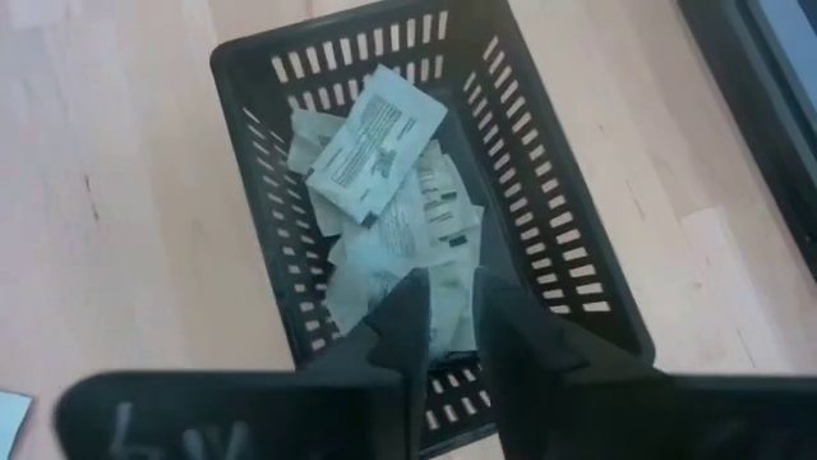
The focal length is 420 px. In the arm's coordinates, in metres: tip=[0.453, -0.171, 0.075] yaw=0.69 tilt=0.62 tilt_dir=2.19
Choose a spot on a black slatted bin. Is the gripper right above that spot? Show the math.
Black slatted bin: pixel (449, 42)
Going straight down, the gripper lands at: (421, 318)
Offset right in the picture ≈ 0.010 m
Offset up in the picture ≈ 0.115 m
Picture right, in the arm's axes = (cos(yaw), sin(yaw)) = (cos(0.69), sin(0.69)) = (0.771, 0.637)
Picture up, in the arm's axes = (-sin(yaw), cos(yaw)) = (-0.637, 0.771)
Move = offset right * picture right + offset up * picture up = 0.010 * (0.771, 0.637) + 0.115 * (-0.637, 0.771) = (-0.066, 0.095) m
New position = tip + move = (0.453, -0.171) + (-0.066, 0.095) = (0.387, -0.076) m
Length of the move = sqrt((-0.066)^2 + 0.095^2) = 0.116 m
Lined up (within 0.02 m)? 0.116 >= 0.02, so no
